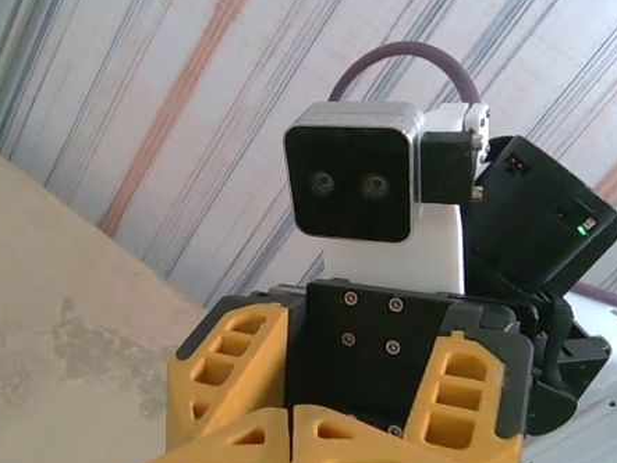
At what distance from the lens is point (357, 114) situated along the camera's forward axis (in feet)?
0.570

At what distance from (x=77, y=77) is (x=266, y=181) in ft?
1.044

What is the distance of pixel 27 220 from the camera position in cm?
67.1

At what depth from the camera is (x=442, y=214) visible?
17.8 cm

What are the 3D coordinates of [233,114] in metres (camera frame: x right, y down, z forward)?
(-0.103, -0.160, 0.741)

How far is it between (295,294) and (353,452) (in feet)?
0.413

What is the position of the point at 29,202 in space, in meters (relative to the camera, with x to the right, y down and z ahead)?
(-0.371, -0.039, 0.704)

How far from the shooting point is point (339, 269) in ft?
0.659

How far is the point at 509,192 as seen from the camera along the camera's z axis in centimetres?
23.5

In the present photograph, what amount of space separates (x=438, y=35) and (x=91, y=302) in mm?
525

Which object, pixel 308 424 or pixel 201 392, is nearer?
pixel 308 424

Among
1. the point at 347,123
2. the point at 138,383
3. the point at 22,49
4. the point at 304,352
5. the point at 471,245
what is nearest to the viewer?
the point at 347,123

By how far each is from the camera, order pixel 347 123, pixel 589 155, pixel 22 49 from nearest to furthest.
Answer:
1. pixel 347 123
2. pixel 589 155
3. pixel 22 49

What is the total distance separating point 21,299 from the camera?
561 mm

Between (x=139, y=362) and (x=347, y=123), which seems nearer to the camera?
(x=347, y=123)

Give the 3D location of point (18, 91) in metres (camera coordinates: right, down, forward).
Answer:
(-0.437, -0.212, 0.796)

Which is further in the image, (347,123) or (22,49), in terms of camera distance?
(22,49)

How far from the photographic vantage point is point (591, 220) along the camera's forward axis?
0.750 ft

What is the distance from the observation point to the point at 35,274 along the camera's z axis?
23.79 inches

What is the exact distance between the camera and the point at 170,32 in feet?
2.391

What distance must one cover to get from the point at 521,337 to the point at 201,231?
2.220ft

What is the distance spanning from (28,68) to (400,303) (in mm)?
794

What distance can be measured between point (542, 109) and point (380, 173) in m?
0.574
